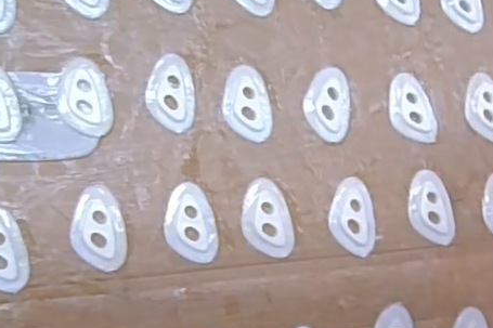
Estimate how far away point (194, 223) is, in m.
0.224
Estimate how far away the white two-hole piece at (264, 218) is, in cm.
23.1
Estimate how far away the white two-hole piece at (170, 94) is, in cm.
23.3
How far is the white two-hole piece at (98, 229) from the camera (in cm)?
22.0
